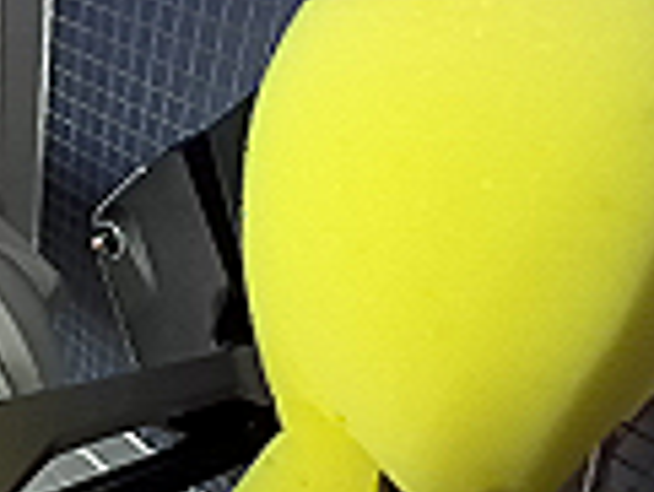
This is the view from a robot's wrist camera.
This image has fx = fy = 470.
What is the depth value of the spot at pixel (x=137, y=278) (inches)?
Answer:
25.5 in
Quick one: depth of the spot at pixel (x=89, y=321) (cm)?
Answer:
116.5 cm
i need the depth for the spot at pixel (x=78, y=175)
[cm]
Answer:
103.4 cm
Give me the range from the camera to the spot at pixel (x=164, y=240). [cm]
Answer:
60.2 cm
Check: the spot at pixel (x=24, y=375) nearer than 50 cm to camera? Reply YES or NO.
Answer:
NO
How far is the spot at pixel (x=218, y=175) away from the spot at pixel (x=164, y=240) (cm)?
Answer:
10.8 cm
